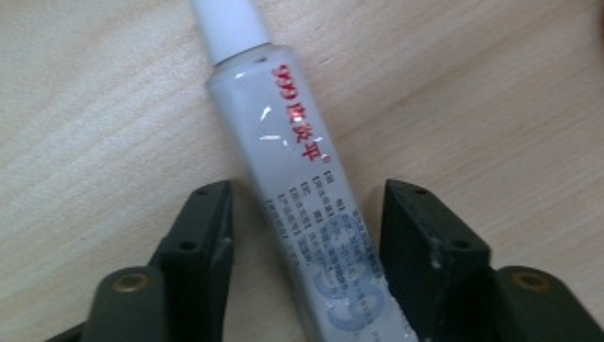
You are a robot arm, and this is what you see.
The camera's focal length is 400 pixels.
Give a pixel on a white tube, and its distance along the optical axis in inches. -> column 307, row 209, 3.8in
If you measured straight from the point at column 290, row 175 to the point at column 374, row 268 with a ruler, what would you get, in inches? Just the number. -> 1.1
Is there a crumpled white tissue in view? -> No
